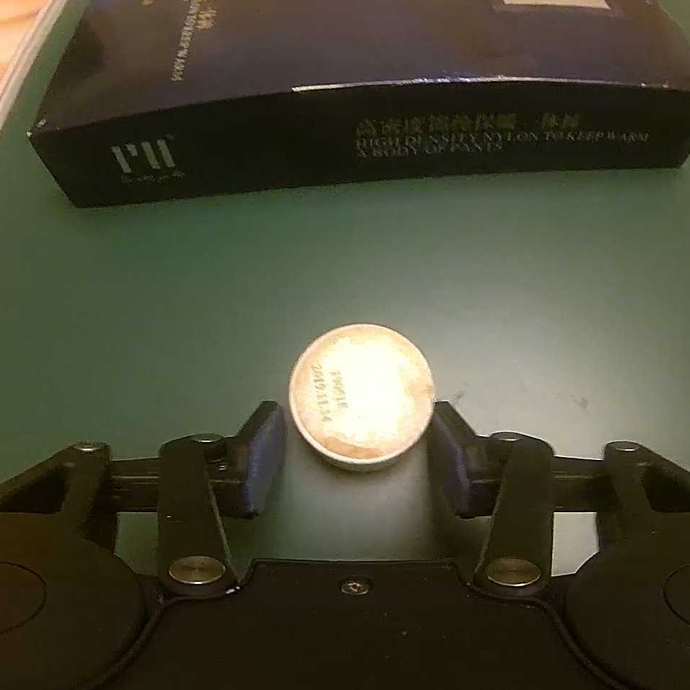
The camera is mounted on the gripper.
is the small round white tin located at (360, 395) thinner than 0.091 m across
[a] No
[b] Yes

b

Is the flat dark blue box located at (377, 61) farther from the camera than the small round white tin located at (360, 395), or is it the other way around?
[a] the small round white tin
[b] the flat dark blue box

b

